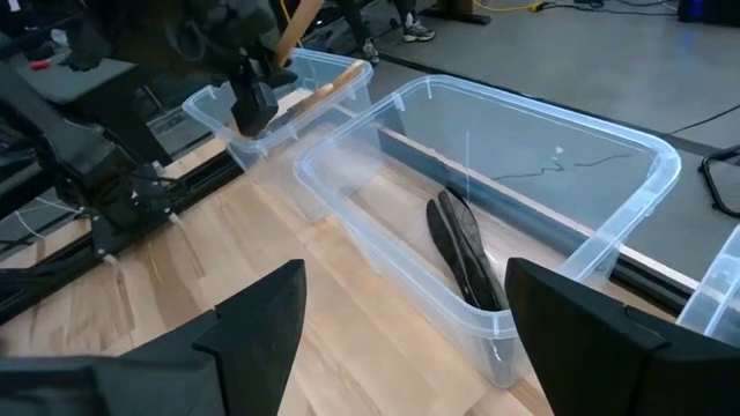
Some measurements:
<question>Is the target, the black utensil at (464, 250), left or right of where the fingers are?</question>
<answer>right</answer>
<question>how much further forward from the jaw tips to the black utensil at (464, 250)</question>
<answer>around 27.2 centimeters</answer>
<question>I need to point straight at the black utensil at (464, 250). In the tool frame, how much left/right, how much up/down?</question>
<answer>right by 8.3 centimeters, then down by 13.0 centimeters</answer>
